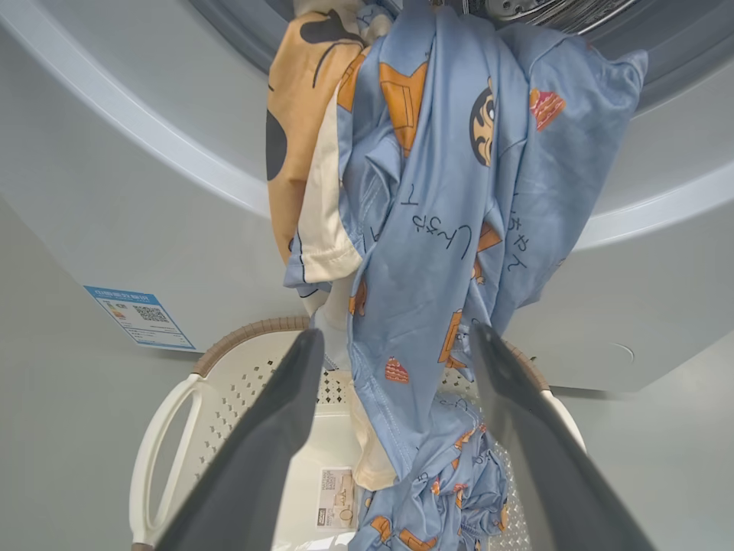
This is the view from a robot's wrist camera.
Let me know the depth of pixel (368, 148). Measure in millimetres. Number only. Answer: 182
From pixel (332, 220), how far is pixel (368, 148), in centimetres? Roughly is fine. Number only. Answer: 4
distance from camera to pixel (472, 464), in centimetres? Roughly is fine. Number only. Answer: 32
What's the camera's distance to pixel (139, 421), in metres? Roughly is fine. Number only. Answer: 0.39
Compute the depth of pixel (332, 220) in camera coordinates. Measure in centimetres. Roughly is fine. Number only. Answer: 19
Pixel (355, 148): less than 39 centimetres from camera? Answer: yep
